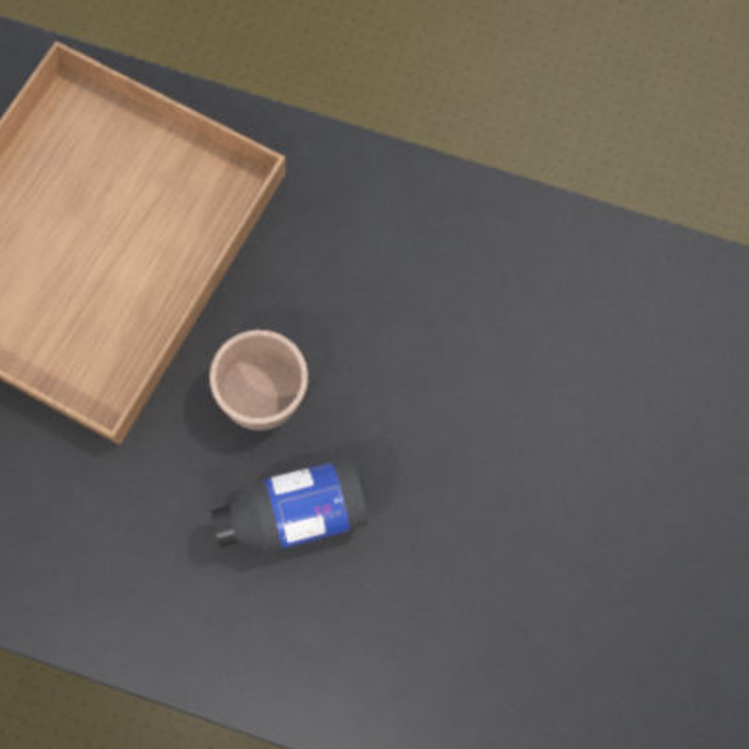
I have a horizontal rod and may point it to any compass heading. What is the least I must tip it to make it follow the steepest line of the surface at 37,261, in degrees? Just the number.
0
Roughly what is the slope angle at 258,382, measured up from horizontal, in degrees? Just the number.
0
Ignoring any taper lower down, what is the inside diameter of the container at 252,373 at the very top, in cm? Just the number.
6.8
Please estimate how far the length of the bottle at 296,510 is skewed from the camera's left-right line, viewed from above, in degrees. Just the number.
16
